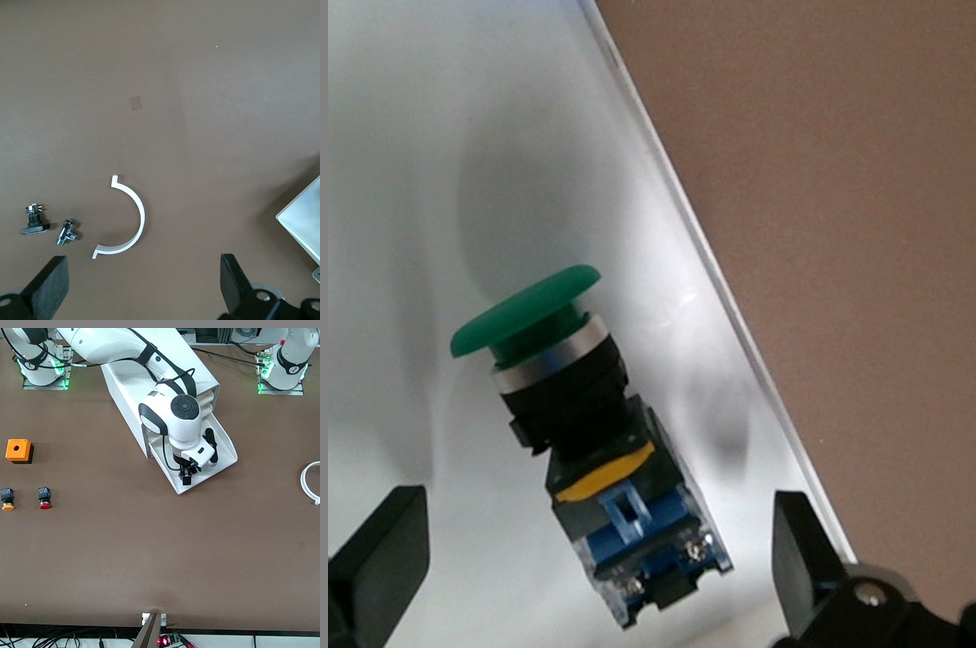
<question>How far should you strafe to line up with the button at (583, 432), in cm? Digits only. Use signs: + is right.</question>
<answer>-0.4</answer>
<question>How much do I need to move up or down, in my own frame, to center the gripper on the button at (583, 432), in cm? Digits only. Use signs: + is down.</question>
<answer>-2.8</answer>
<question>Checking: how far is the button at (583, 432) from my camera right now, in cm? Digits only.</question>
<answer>14.2</answer>
